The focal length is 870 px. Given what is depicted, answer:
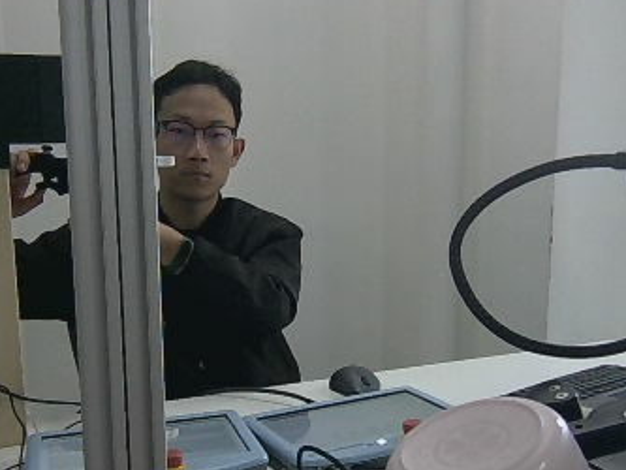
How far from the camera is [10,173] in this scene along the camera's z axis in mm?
1212

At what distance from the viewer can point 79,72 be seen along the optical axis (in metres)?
0.639

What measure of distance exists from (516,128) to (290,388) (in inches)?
51.79

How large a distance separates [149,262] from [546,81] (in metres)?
1.960

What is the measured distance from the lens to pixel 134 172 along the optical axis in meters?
0.659

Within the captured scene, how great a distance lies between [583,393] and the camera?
1340 millimetres

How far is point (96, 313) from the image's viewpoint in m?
0.659

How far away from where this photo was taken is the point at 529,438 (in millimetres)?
262

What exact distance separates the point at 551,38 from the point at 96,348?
201.5 centimetres

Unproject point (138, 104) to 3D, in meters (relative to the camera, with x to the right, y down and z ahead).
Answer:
(-0.129, -0.096, 0.655)

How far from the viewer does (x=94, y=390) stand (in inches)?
26.17

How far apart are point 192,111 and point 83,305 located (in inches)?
40.56

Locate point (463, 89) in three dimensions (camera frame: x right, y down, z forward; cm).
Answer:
(44.8, -43.2, 266.6)

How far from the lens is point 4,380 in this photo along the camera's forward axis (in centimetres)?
121.3

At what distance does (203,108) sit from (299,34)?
3.893ft

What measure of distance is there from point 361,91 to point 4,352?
186.3cm

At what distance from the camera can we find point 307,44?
2.776 metres

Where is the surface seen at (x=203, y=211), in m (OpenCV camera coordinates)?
(-0.215, -0.046, 1.732)
